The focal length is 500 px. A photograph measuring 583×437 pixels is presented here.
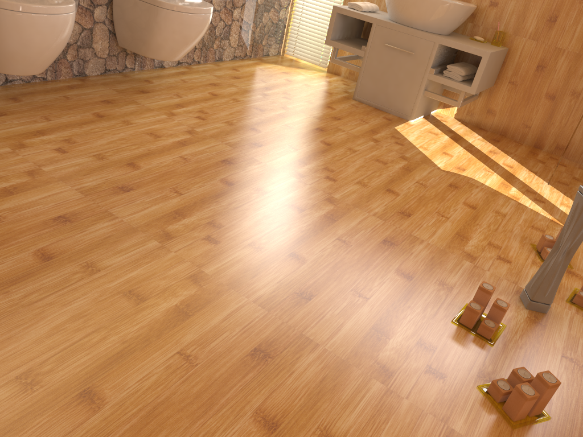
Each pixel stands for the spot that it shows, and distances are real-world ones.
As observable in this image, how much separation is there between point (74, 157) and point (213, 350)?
3.82 ft

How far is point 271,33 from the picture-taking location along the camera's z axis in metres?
4.16

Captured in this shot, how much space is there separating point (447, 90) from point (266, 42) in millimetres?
1507

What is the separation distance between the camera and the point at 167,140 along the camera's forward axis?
238cm

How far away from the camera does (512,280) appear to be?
1920 millimetres

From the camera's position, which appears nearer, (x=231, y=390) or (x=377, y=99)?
(x=231, y=390)

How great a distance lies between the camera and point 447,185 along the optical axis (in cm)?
261

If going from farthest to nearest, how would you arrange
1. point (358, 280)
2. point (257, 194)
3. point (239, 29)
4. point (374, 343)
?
point (239, 29), point (257, 194), point (358, 280), point (374, 343)

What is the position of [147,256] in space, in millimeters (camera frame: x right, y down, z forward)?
(-452, 121, 1587)

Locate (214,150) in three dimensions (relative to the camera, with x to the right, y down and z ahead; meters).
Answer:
(-0.36, -0.32, 2.39)

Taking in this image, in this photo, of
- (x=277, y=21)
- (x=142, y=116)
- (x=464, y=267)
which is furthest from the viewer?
(x=277, y=21)

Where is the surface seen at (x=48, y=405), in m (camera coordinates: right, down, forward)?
(-0.52, 0.40, 1.08)

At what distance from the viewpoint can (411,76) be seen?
3382mm

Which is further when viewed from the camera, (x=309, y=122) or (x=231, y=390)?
(x=309, y=122)

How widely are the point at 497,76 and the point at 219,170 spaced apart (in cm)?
234

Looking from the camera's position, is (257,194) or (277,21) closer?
(257,194)

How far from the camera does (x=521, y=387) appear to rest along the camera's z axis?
4.23 feet

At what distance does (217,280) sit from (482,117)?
2838mm

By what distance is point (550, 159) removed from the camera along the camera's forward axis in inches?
133

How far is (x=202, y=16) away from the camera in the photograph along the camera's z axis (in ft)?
8.96

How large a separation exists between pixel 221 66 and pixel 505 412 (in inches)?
122

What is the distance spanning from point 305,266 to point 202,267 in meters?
0.35

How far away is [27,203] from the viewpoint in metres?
1.70
